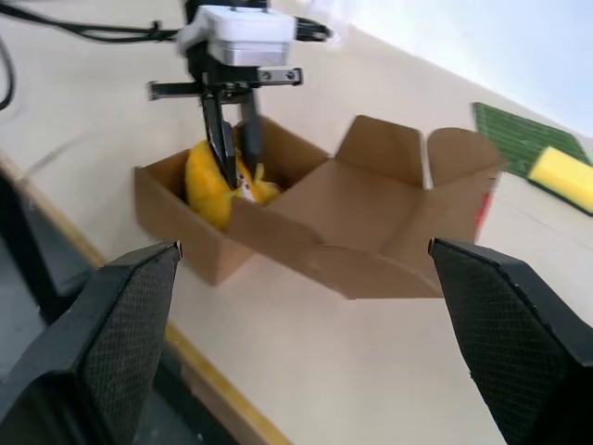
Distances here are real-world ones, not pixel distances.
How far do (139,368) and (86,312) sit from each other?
1.7 cm

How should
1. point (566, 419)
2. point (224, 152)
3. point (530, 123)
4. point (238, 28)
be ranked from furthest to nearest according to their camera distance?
point (530, 123)
point (224, 152)
point (238, 28)
point (566, 419)

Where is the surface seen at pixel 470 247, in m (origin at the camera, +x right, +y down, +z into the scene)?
(0.045, 0.006, 0.091)

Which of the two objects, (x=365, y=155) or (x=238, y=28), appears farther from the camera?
(x=365, y=155)

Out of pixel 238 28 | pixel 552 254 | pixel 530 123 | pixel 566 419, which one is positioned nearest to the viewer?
pixel 566 419

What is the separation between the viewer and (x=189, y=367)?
231 millimetres

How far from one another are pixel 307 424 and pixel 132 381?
17.4 centimetres

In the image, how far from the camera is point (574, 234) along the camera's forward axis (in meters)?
0.411

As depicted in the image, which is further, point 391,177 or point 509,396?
point 391,177

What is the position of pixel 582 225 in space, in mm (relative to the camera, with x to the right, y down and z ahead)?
(341, 5, 424)

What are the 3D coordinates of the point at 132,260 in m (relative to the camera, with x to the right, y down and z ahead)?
(-0.036, 0.009, 0.083)

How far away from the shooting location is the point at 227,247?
0.809 ft

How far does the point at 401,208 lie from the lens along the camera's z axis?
0.959 feet

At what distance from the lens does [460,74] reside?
73.5 centimetres

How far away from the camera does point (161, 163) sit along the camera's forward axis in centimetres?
27.4

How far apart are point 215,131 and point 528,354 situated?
9.61 inches

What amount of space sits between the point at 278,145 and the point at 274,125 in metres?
0.018

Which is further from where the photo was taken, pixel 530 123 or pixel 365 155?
pixel 530 123

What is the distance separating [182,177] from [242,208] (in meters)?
0.103

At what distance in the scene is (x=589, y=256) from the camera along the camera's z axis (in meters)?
0.387

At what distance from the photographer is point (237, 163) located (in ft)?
0.920

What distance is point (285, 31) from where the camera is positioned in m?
0.203

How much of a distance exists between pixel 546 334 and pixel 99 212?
309mm
